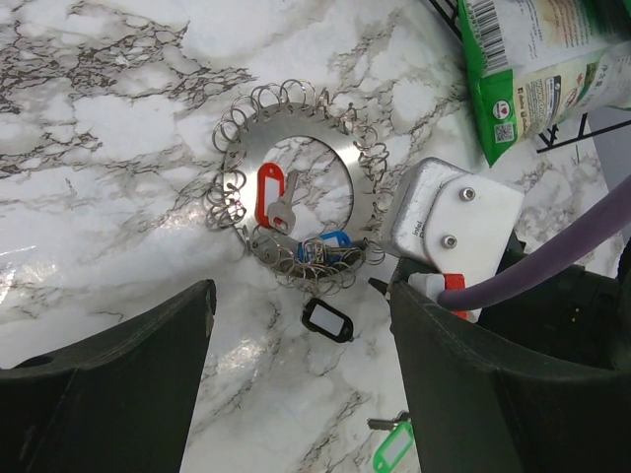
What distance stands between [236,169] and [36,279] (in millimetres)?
136

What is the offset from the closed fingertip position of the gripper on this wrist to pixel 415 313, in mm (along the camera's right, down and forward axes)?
(36, 3, -33)

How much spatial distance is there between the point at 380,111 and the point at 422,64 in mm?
91

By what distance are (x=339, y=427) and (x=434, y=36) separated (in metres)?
0.401

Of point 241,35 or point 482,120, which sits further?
point 482,120

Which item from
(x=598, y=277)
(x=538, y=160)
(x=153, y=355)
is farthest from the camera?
(x=538, y=160)

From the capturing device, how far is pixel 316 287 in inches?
11.83

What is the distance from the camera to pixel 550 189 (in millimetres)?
515

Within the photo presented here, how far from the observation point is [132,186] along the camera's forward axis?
0.238 metres

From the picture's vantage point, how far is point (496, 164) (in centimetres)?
45.2

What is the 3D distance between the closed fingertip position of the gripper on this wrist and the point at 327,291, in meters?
0.159

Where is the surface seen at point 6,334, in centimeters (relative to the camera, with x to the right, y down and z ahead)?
(-16.1, 4.8, 19.7)

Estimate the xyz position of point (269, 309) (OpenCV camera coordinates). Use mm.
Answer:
(-35, 49, 277)

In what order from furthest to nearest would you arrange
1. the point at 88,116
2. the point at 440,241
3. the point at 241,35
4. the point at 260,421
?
the point at 241,35 → the point at 260,421 → the point at 88,116 → the point at 440,241

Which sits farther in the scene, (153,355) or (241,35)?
(241,35)

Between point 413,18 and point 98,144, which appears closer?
point 98,144

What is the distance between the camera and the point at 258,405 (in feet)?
0.870

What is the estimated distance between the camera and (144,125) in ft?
0.805

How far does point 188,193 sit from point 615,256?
0.654m

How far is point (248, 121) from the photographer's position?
284mm

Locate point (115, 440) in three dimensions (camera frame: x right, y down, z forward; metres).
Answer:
(-0.042, 0.041, 0.078)

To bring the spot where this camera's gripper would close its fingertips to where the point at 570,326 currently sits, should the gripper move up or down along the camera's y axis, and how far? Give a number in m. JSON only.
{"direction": "down", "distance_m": 0.022}

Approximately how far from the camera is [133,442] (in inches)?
3.38

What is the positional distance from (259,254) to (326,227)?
65 mm

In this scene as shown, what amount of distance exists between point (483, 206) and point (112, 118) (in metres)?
0.218

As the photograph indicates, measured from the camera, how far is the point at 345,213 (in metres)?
0.324

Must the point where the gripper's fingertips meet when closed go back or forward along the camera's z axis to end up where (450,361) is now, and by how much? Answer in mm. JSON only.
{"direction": "back", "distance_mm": 63}
